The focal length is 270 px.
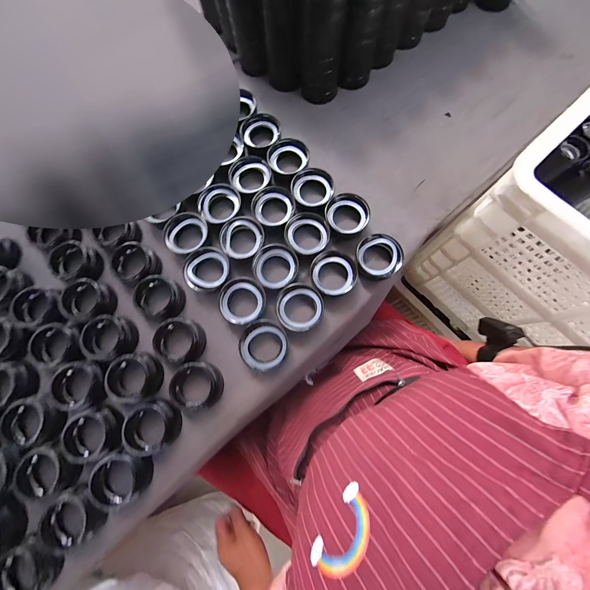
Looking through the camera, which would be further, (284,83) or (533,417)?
(284,83)

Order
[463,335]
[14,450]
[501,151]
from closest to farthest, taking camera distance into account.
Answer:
[14,450], [501,151], [463,335]

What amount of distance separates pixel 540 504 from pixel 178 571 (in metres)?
0.84

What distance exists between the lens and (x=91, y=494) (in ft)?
1.07

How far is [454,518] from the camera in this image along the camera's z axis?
17.8cm

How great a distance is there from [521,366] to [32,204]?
0.72 m

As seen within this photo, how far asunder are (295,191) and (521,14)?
23.65 inches

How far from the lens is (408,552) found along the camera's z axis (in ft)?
0.59

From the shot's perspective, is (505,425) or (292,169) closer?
(505,425)

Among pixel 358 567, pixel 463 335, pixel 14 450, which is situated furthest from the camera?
pixel 463 335

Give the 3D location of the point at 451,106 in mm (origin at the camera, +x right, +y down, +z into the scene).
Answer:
(294, -352, 497)

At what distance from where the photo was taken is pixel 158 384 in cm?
38.4

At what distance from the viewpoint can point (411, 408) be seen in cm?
25.7

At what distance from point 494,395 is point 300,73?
0.56 meters

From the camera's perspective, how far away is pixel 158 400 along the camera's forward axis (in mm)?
367

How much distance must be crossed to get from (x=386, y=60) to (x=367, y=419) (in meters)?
0.62

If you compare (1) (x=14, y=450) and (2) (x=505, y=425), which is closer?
(2) (x=505, y=425)

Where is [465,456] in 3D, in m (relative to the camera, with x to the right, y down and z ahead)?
(0.130, 0.123, 0.202)

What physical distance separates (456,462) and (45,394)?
0.49m

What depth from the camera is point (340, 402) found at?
1.224ft

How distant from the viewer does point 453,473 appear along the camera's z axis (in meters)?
0.19

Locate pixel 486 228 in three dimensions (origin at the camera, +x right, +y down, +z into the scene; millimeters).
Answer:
(302, -105, 419)

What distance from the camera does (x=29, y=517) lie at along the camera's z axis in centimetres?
35.2
